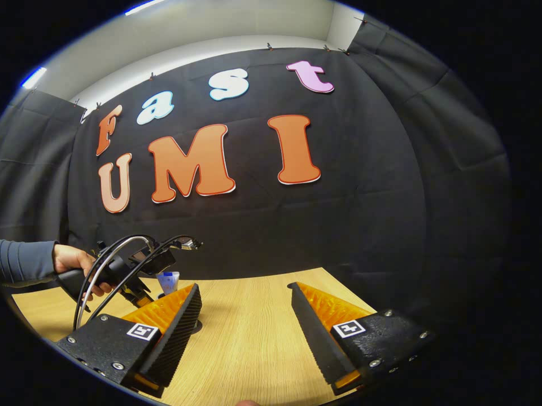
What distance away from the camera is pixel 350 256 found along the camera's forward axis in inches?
24.48

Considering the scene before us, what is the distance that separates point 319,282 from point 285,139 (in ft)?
1.813

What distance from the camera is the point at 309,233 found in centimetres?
62.2

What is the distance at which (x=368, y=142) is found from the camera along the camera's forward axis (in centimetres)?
60.2

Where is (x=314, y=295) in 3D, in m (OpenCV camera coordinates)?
(0.036, 0.078, 0.118)

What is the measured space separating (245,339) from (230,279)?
0.393m

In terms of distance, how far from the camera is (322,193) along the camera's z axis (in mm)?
614

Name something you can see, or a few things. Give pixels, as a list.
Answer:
- grey sleeve (18,261)

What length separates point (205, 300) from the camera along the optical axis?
446 mm

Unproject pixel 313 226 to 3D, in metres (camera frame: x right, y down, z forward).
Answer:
(0.150, 0.092, 0.620)

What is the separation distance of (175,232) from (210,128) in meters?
0.485

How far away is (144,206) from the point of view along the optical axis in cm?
62.8

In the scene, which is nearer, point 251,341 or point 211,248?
point 251,341

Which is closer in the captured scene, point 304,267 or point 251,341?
point 251,341

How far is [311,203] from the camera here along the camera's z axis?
0.616 metres

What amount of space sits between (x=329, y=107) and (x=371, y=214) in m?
0.497

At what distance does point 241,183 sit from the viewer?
614mm
